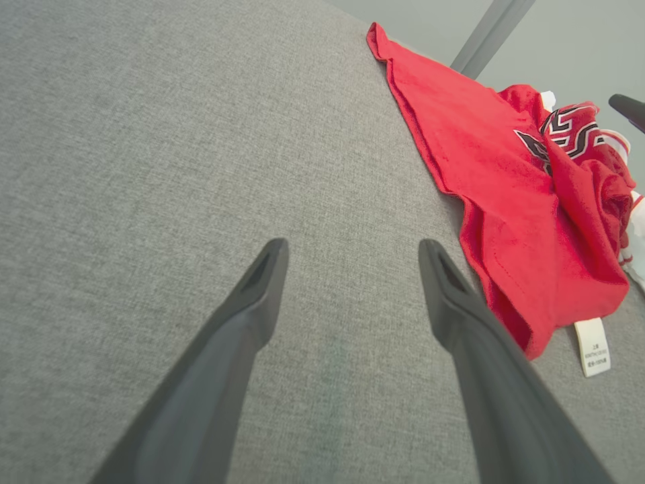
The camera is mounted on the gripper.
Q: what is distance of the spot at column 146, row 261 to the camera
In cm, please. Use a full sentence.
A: The spot at column 146, row 261 has a depth from the camera of 12.9 centimeters.
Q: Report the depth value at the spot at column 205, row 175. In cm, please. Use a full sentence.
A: Relative to the camera, the spot at column 205, row 175 sits at a depth of 15.5 centimeters.
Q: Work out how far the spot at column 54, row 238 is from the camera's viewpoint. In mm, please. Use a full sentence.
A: The distance between the lens and the spot at column 54, row 238 is 121 millimeters.
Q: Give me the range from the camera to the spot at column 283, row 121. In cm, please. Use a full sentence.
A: Relative to the camera, the spot at column 283, row 121 sits at a depth of 19.1 centimeters.
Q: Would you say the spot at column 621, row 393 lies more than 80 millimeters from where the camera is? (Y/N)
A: Y
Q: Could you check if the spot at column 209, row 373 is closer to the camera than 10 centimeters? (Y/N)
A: Y
